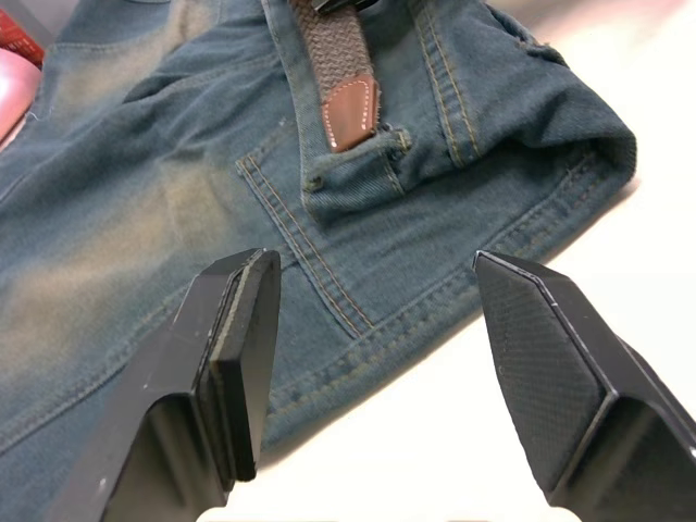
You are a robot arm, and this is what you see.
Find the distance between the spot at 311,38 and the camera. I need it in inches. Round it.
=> I'd say 9in.
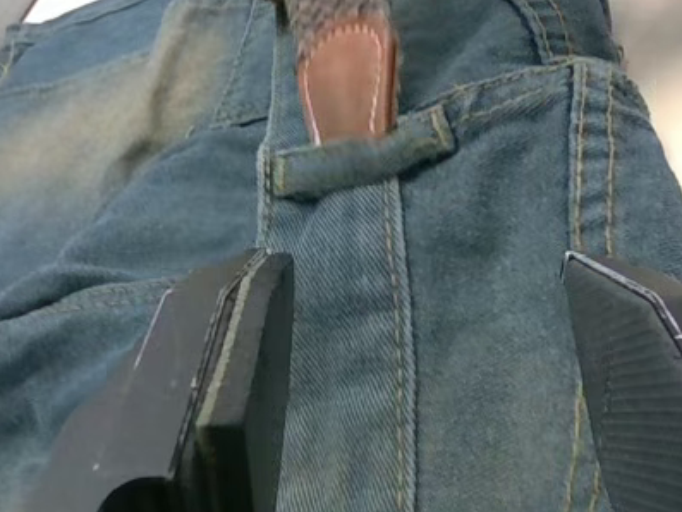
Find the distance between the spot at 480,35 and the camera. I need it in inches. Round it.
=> I'd say 8in.
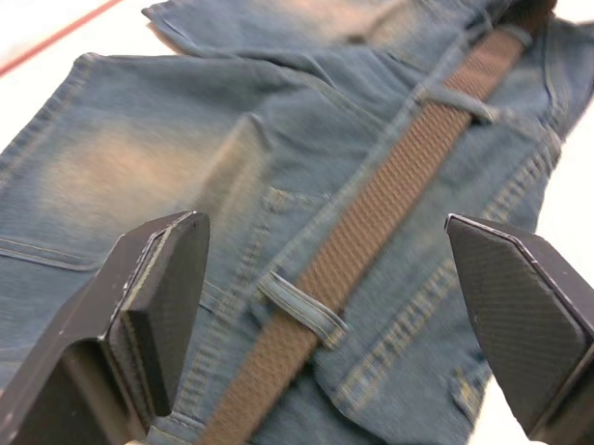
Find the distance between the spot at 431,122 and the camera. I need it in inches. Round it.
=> I'd say 10in.
